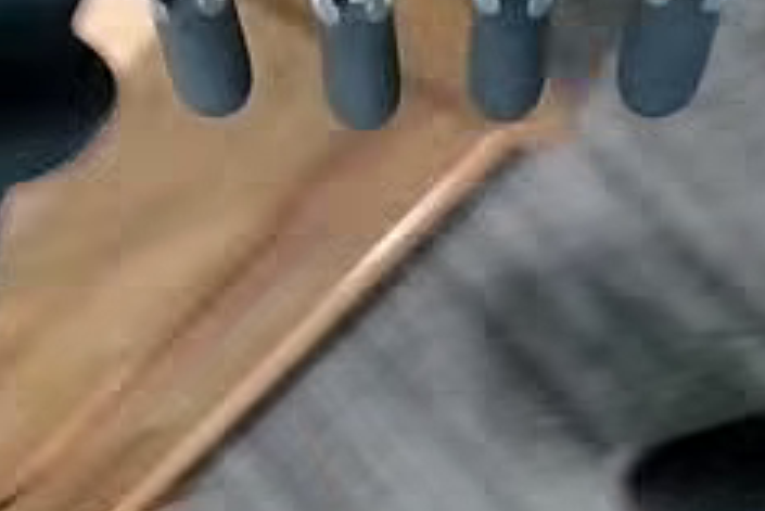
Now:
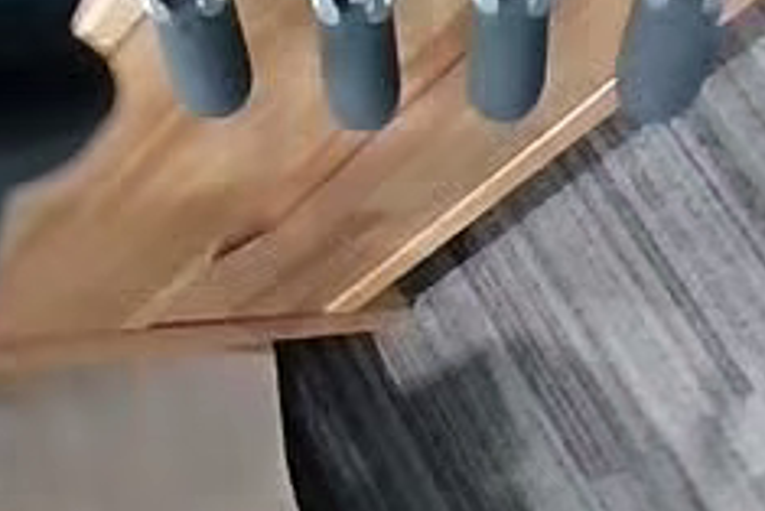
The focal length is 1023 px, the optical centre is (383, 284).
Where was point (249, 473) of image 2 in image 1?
out of view
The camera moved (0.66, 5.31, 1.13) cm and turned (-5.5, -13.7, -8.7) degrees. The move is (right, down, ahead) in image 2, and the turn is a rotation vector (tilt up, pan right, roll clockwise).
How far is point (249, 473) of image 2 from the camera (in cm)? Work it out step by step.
In image 1: out of view, so can't triangulate
Depth by eye ≈ 62.0 cm
